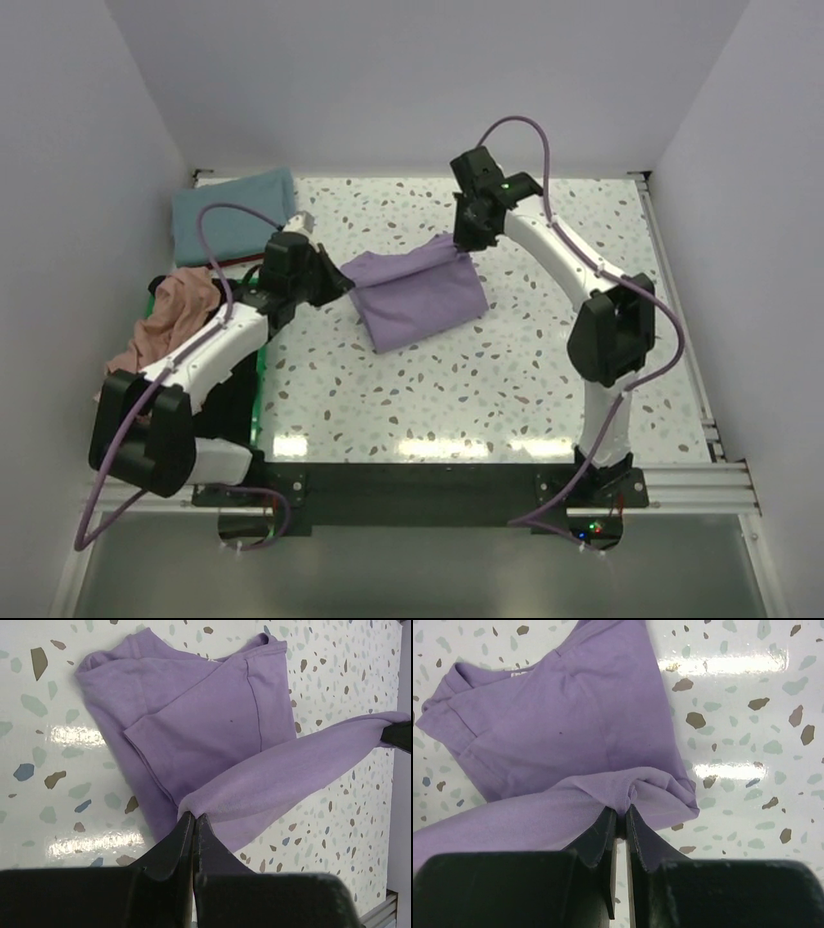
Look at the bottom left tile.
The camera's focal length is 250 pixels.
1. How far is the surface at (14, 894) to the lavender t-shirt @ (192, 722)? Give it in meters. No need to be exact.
Roughly 0.27 meters.
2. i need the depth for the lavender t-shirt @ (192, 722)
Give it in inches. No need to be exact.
The lavender t-shirt @ (192, 722) sits about 11 inches away.
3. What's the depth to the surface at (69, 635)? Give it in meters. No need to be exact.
Roughly 0.22 meters from the viewpoint.
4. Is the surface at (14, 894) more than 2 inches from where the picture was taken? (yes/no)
No
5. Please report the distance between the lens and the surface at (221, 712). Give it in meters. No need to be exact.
Its depth is about 0.31 meters.
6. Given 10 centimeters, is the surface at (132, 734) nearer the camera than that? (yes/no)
No
